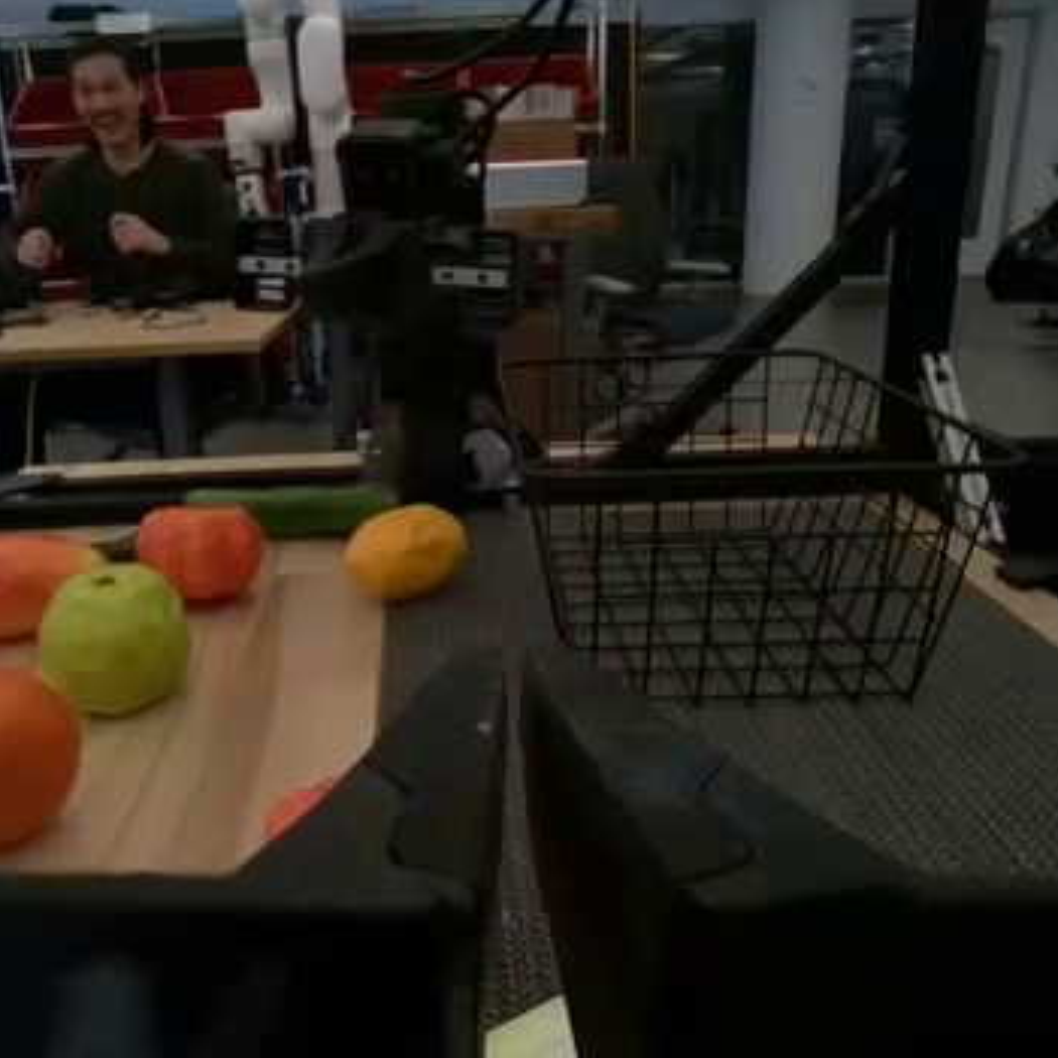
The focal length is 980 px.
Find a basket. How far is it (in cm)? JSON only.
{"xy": [754, 545], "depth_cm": 66.2}
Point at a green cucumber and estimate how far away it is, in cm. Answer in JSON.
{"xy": [297, 512], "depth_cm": 71.4}
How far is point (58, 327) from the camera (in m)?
2.43
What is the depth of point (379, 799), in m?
0.07
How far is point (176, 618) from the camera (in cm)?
49.7
